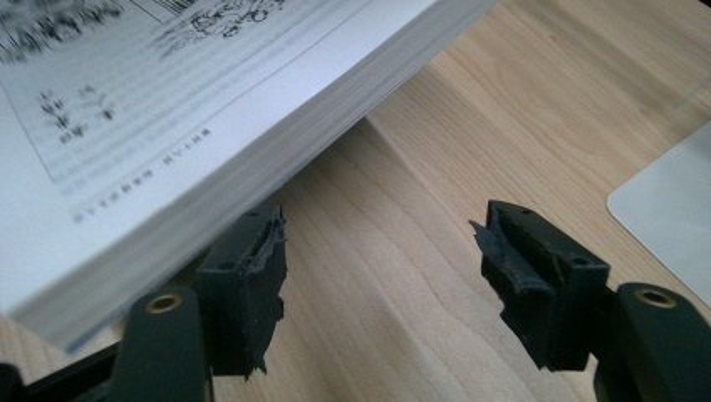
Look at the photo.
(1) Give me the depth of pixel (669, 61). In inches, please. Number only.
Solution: 10.0
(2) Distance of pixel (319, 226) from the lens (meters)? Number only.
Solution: 0.146
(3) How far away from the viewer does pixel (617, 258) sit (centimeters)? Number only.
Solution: 16.1
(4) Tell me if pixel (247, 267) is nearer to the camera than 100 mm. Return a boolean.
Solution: True
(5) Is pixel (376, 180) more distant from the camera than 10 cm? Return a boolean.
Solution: True
